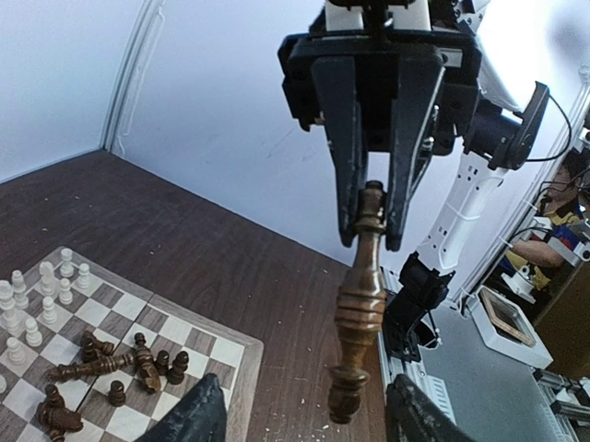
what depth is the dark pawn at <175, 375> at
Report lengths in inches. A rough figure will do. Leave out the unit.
10
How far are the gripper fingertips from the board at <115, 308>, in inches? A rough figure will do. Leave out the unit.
11
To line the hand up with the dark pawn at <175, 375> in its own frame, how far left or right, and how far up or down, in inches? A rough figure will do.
5 to the left / 5 down
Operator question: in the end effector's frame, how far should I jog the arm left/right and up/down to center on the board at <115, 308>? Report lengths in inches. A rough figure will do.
8 to the left / 4 down
